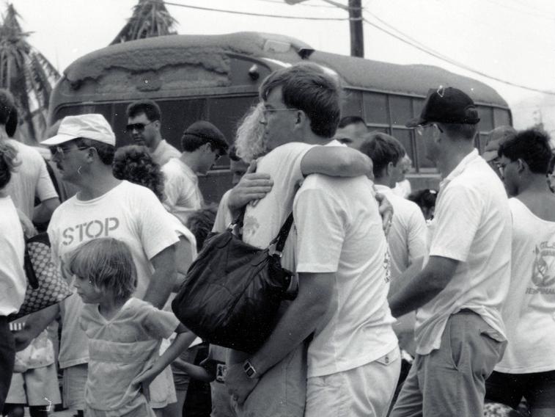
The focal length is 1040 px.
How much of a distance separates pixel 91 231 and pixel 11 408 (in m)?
2.01

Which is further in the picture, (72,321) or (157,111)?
(157,111)

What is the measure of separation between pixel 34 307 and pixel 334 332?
2.04 meters

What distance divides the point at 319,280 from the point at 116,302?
1577 millimetres

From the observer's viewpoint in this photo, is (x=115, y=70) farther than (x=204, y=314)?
Yes

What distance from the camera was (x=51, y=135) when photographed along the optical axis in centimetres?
823

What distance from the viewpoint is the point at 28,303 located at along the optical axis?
4811 mm

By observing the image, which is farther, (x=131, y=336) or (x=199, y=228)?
(x=199, y=228)

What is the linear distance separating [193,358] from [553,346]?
2.07 m

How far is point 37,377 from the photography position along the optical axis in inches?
247

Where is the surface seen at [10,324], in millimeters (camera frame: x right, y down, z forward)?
(-1358, 588, 5305)

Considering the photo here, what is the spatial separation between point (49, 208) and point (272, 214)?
11.3 ft

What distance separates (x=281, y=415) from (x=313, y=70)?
1.11 meters

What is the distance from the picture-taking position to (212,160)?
25.4 feet

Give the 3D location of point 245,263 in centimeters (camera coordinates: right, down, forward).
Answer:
(-10, 17, 317)

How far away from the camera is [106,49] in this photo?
39.6 ft

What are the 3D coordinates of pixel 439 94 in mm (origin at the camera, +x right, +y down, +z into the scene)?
(712, -501, 4564)

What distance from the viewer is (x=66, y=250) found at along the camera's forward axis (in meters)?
4.85

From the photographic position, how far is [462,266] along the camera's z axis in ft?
14.2

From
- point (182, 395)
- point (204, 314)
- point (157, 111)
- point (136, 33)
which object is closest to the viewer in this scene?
point (204, 314)

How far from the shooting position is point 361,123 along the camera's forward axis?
8.04m

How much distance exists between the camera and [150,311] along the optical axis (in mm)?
4431

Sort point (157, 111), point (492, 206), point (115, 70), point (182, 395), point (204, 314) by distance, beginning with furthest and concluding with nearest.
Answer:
point (115, 70) > point (157, 111) > point (182, 395) > point (492, 206) > point (204, 314)
